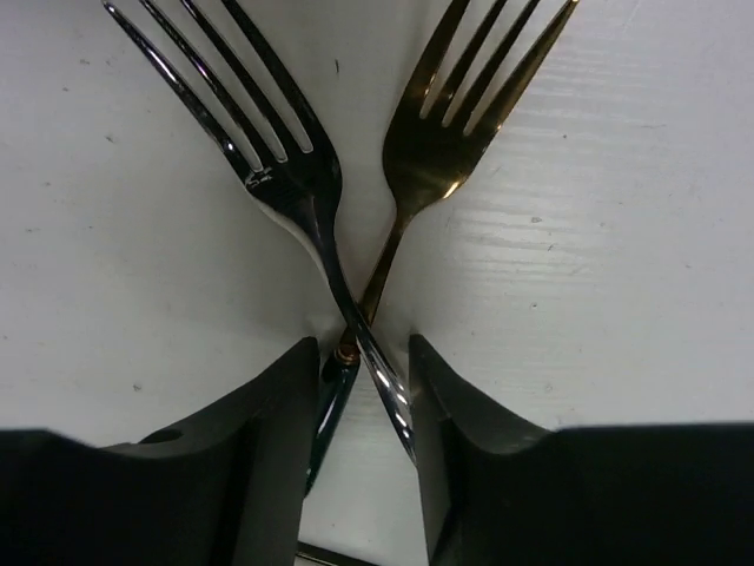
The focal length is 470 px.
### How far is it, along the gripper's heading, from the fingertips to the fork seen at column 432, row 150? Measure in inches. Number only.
0.6

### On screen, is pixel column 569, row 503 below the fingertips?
Yes

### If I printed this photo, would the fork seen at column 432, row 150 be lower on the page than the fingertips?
No

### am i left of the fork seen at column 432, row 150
Yes

